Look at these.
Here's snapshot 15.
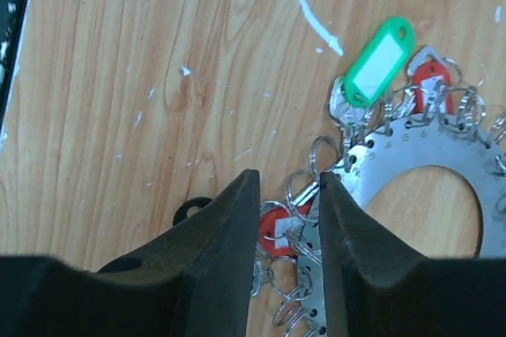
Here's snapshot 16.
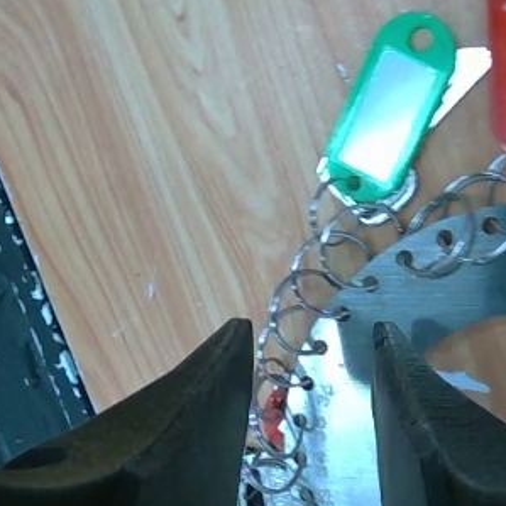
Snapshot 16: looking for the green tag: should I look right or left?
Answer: right
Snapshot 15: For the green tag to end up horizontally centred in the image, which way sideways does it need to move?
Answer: left
